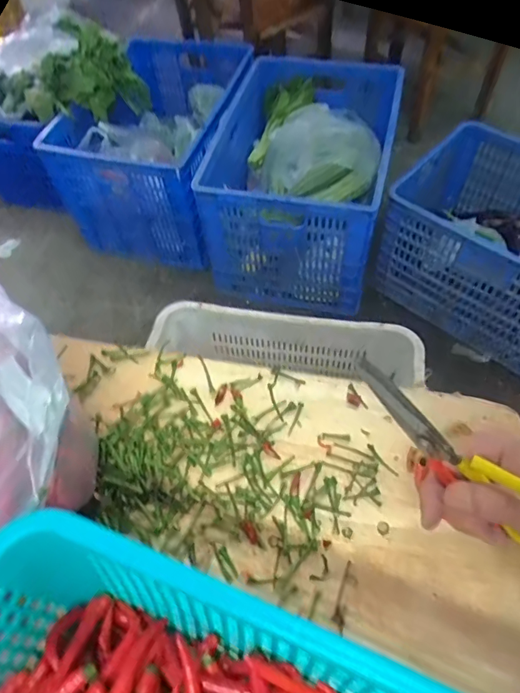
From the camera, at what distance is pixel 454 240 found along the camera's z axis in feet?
3.786

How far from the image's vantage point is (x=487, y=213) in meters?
1.490

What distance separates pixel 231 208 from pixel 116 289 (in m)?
0.530

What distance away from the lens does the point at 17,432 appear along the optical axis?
1.080ft

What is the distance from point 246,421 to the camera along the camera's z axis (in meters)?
0.442

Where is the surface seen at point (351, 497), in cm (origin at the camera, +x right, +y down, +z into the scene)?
(7.8, 12.9, 40.2)

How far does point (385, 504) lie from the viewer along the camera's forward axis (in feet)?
1.298

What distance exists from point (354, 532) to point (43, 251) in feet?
5.290

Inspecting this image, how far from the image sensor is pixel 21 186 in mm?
1836

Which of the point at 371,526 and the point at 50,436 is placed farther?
the point at 371,526

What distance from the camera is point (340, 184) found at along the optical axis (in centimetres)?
110.0

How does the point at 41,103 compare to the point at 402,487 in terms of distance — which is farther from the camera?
the point at 41,103

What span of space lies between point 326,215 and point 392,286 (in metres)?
0.376

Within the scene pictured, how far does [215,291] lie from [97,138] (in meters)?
0.584

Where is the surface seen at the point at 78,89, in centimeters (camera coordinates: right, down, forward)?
(-54.7, -77.5, 142.4)

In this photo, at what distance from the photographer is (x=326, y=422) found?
43.9cm

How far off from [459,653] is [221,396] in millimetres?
277

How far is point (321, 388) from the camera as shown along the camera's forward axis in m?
0.459

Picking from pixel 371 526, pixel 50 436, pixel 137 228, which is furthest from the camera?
pixel 137 228

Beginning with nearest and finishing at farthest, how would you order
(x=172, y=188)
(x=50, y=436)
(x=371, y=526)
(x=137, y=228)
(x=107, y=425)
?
(x=50, y=436), (x=371, y=526), (x=107, y=425), (x=172, y=188), (x=137, y=228)

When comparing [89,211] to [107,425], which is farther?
[89,211]

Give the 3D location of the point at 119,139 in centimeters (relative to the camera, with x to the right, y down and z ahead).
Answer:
(-43.2, -63.8, 145.4)

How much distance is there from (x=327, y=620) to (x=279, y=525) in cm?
7.6
